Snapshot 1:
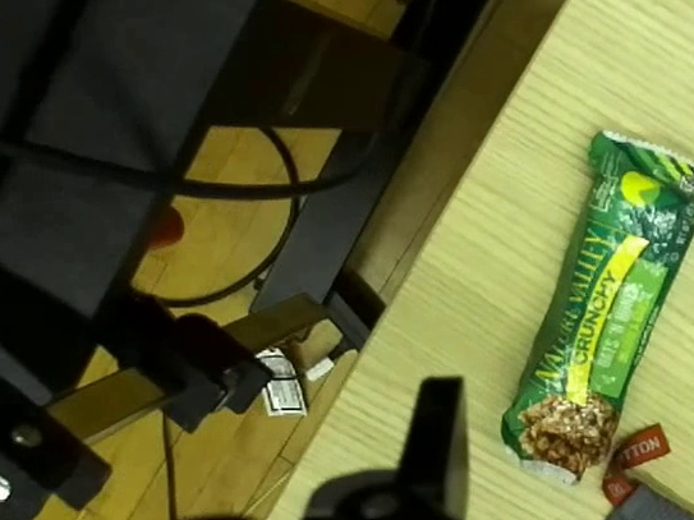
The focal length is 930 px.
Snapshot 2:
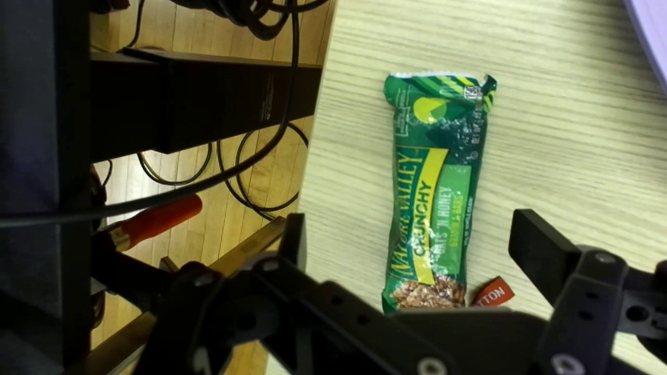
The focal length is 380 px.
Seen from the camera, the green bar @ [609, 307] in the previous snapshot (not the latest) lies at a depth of 32.7 cm.
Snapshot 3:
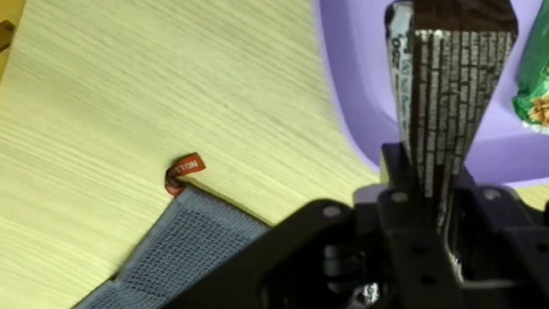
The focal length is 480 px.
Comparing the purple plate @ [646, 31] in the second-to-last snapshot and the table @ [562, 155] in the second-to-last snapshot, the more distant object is the table.
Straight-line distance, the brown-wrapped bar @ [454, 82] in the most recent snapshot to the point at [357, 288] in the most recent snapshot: 5.9 cm.
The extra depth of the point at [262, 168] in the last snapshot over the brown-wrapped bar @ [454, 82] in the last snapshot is 19.3 cm.
